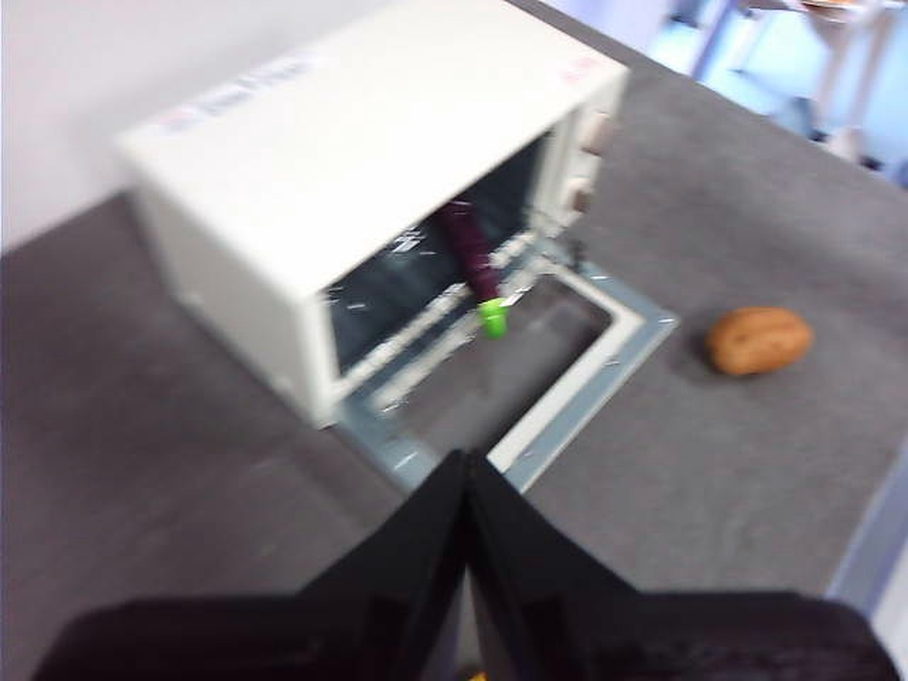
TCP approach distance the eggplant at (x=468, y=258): 43 centimetres
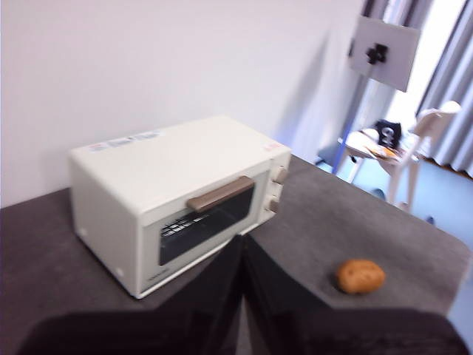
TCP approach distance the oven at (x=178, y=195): 35 centimetres
